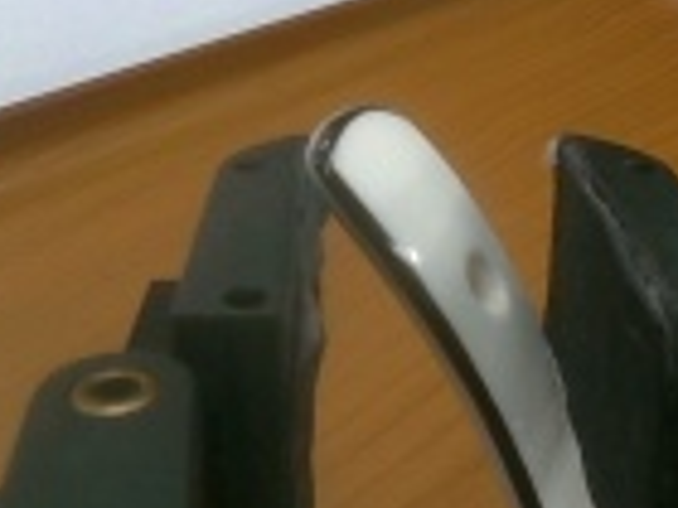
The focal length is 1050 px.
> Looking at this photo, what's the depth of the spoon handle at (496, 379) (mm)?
90 millimeters
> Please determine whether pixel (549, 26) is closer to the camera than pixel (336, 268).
no
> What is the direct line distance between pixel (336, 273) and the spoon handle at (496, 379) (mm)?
127 millimeters
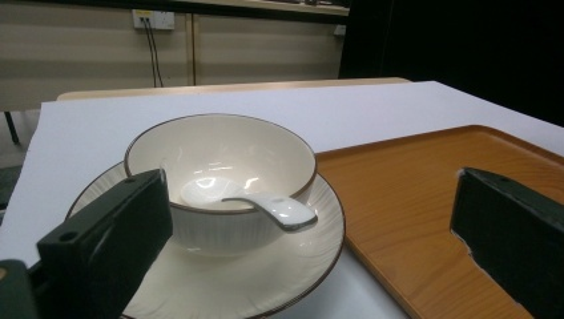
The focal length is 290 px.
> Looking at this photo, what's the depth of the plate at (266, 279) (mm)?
180 millimeters
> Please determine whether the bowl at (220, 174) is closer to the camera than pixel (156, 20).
yes
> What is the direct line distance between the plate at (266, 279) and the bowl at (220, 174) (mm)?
90 millimeters
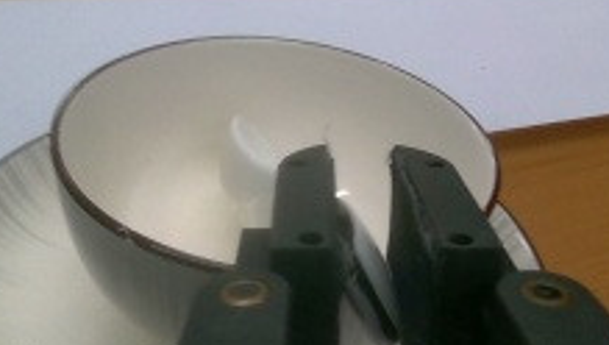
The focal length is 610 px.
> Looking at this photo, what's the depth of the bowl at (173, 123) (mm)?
197 millimeters
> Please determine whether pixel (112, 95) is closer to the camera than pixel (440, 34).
yes
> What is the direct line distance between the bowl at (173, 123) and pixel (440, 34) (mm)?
281 millimeters
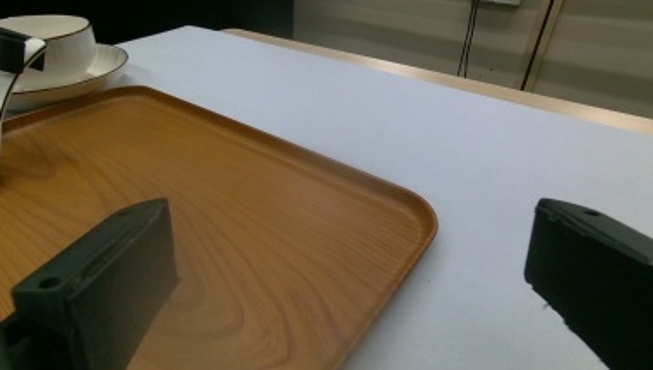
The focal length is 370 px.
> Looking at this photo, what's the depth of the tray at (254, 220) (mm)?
244 millimeters
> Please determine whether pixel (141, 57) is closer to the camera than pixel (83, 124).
no
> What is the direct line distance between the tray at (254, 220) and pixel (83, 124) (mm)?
228 millimeters
